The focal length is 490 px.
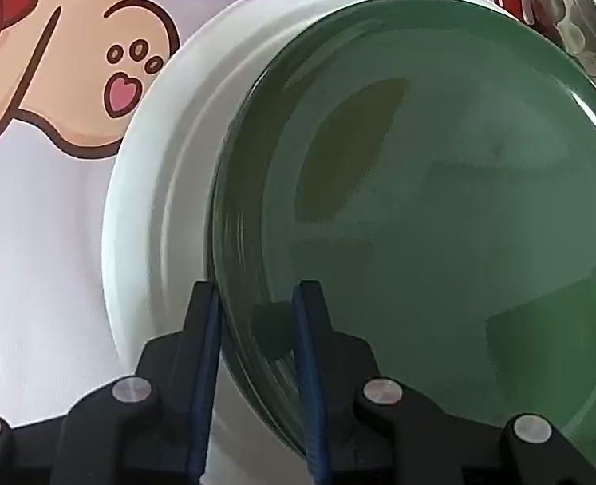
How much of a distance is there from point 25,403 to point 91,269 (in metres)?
0.056

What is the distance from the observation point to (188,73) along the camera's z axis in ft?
0.499

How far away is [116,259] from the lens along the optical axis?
14.2 cm

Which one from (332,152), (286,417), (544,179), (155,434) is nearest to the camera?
(155,434)

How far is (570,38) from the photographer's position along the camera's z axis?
187 mm

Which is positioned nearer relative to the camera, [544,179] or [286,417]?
[286,417]

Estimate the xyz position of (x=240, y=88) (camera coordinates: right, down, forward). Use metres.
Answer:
(-0.019, -0.052, 0.160)

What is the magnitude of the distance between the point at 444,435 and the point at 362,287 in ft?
0.242

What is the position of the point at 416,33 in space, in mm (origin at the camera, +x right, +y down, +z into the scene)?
(43, -71, 155)

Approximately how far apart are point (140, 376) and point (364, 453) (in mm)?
43

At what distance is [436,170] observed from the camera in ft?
0.521

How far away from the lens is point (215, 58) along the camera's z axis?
6.10 inches

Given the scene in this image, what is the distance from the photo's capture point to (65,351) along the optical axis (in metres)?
0.155

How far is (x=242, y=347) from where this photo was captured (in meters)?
0.124

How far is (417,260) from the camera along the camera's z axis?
0.502ft

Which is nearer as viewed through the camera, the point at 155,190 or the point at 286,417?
the point at 286,417

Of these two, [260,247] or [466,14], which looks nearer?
[260,247]

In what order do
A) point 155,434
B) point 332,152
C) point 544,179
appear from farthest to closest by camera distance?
1. point 544,179
2. point 332,152
3. point 155,434

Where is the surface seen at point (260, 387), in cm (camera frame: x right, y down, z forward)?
(-0.9, 3.8, 12.4)

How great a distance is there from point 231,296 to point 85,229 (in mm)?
69

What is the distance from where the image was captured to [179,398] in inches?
3.23

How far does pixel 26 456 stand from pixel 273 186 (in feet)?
0.309

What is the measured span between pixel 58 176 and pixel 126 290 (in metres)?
0.051
